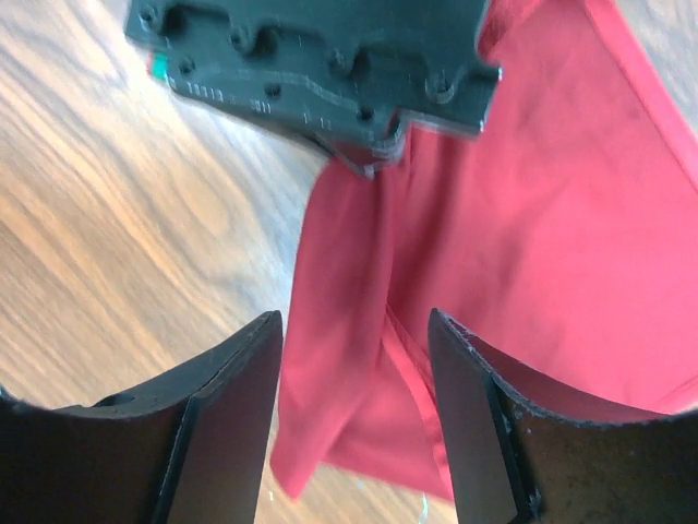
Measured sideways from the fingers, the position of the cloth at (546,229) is 9 centimeters right.
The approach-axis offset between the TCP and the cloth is 5 centimeters.
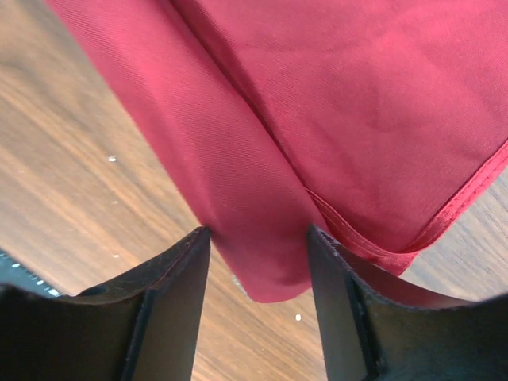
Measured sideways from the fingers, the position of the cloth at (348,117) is 4 centimeters right.
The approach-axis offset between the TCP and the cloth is 3 centimeters.
